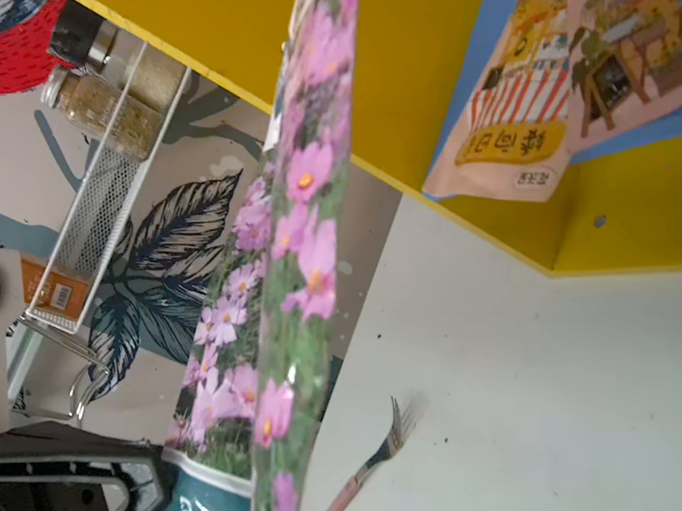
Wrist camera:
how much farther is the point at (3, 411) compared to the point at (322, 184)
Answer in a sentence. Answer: In this image, the point at (3, 411) is behind the point at (322, 184) by roughly 11.1 centimetres.
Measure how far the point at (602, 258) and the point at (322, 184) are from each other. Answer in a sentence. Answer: distance from the point at (602, 258) to the point at (322, 184) is roughly 37.6 centimetres
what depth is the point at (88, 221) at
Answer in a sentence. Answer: Looking through the camera, the point at (88, 221) is about 51.8 centimetres away.
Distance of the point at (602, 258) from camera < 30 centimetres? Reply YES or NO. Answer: NO
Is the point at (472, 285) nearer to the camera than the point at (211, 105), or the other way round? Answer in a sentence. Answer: Weighing the point at (211, 105) against the point at (472, 285) for camera distance, the nearer is the point at (472, 285).
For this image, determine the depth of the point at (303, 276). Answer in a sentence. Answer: In this image, the depth of the point at (303, 276) is roughly 9.3 centimetres.
